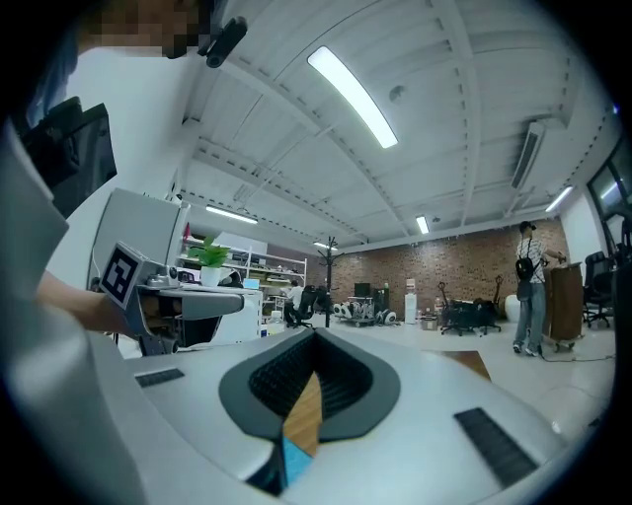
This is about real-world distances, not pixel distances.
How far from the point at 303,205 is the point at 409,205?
7.663 ft

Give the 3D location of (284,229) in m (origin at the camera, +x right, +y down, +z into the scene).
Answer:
(-0.878, -0.651, 4.311)

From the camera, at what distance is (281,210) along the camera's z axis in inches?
134.79

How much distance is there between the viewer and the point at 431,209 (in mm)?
2907

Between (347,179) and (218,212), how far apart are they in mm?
2485

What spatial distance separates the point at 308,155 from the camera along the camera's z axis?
6.236ft

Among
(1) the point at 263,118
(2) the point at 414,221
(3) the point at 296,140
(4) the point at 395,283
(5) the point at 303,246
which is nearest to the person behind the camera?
(1) the point at 263,118

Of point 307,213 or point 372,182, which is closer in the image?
point 372,182

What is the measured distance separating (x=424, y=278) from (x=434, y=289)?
40.5 cm

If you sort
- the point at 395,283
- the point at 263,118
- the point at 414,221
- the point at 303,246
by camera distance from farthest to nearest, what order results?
the point at 303,246, the point at 395,283, the point at 414,221, the point at 263,118

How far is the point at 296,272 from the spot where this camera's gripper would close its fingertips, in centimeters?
437.1

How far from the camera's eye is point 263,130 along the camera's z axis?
59.14 inches

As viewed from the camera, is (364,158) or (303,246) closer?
(364,158)

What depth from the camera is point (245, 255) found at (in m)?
3.77

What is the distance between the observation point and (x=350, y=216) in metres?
3.62

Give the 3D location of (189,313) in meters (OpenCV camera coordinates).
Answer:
(-0.133, 0.065, 0.123)

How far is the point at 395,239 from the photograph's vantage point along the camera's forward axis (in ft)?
14.61

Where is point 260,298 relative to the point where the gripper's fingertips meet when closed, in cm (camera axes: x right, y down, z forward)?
(-23.4, 15.6, 51.5)

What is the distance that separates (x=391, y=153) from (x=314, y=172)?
3.929 ft

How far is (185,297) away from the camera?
123 mm

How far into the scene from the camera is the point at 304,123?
50.10 inches

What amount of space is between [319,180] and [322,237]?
2620 mm

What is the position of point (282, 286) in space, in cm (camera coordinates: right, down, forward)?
(-85.5, 95.1, 390.4)

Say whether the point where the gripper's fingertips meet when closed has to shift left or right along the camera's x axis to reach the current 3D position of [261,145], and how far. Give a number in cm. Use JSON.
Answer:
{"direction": "left", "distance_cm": 72.2}

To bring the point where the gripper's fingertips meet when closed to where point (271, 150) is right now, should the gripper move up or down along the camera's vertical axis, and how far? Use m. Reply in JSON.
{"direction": "up", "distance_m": 1.471}

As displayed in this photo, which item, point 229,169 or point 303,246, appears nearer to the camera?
point 229,169

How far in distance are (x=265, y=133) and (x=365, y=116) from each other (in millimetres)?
1243
